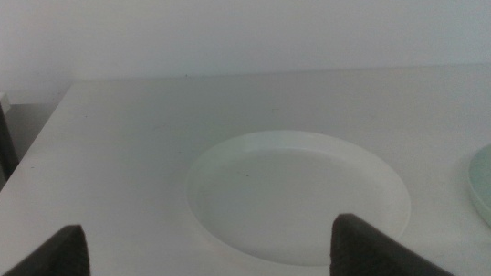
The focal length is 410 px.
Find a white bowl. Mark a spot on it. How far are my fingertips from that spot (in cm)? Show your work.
Where the fingertips would meet: pixel (212, 251), depth ~ 11.9 cm
White bowl: pixel (299, 194), depth ~ 38.0 cm
Ahead = object depth - fingertip depth = 38.0 - 11.9 = 26.1 cm
Right of the fingertips ~ 8.9 cm
Down from the fingertips ~ 1.6 cm
Distance = sqrt(ahead**2 + right**2 + down**2) = sqrt(26.1**2 + 8.9**2 + 1.6**2) = 27.6 cm
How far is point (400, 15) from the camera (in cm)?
57.9
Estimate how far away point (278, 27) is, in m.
0.595
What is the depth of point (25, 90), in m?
0.657
